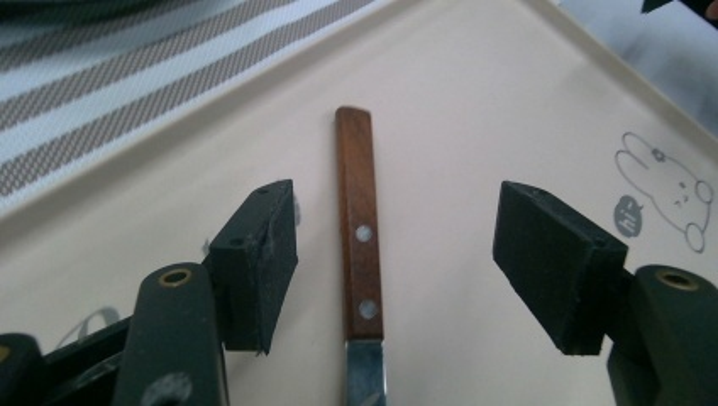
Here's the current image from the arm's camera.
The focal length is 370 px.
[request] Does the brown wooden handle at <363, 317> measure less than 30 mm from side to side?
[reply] yes
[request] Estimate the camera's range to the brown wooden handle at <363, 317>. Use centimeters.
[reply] 12.5 cm
